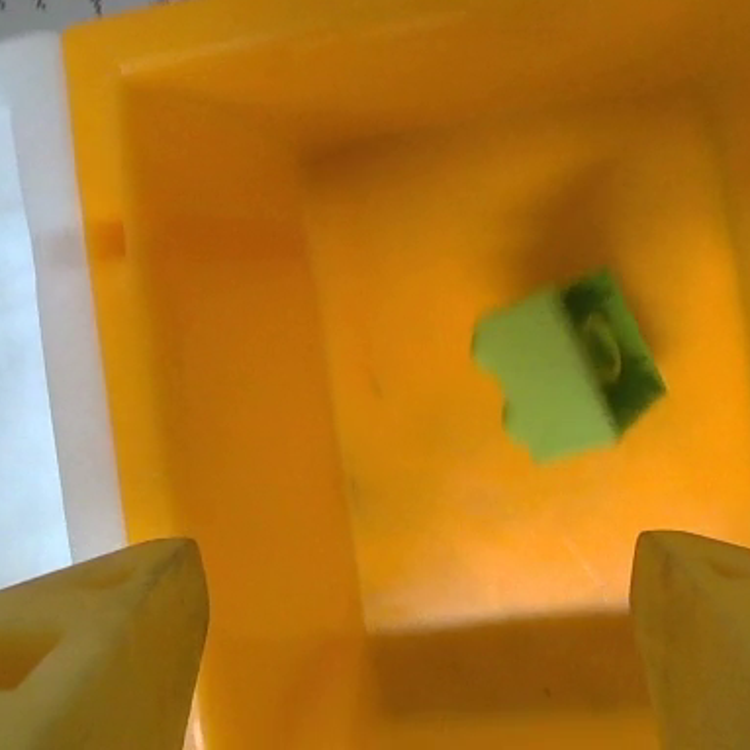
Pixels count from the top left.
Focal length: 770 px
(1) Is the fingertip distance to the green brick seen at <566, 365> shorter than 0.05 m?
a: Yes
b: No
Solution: b: No
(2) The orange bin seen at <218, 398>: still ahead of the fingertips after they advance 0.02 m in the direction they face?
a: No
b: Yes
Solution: b: Yes
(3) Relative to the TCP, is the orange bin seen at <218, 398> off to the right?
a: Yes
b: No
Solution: b: No
